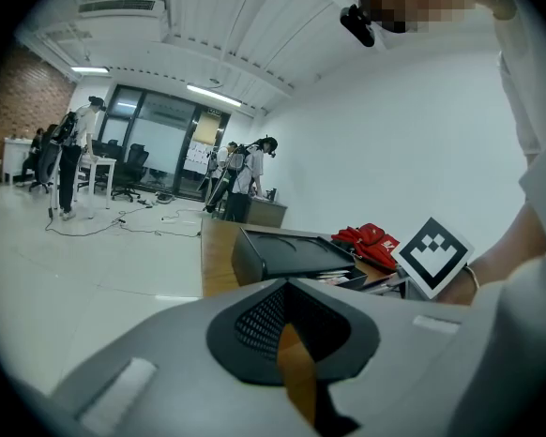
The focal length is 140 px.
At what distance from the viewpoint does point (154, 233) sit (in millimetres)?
1478

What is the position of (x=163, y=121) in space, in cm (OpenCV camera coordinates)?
(-272.1, -233.9, 257.7)

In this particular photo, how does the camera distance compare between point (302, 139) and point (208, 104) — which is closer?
point (302, 139)

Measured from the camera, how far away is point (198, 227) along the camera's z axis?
2.064 meters

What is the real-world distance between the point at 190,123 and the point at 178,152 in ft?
2.607

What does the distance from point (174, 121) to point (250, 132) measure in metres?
1.988

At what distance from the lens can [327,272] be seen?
0.768 feet

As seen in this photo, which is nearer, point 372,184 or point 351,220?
point 372,184

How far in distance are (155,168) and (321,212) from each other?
390.4 cm

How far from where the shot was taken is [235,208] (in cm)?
157.0

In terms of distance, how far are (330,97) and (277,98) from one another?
1.691 meters

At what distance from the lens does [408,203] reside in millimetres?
684

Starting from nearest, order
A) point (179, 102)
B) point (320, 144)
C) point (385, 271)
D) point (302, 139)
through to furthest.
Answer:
point (385, 271) → point (320, 144) → point (302, 139) → point (179, 102)

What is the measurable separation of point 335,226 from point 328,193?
1.054ft

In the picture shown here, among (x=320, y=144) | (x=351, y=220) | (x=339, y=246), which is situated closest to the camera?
(x=339, y=246)

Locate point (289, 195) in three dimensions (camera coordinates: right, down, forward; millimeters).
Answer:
(207, -291, 1762)

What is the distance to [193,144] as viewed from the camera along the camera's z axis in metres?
3.069

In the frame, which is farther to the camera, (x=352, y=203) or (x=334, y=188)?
(x=334, y=188)

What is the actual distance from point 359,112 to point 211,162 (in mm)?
2401

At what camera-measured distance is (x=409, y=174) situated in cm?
67.9

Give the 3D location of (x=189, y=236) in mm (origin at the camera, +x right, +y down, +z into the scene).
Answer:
(-1102, 245, 1720)

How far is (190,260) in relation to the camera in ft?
4.364

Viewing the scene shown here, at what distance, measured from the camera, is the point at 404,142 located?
0.689 metres
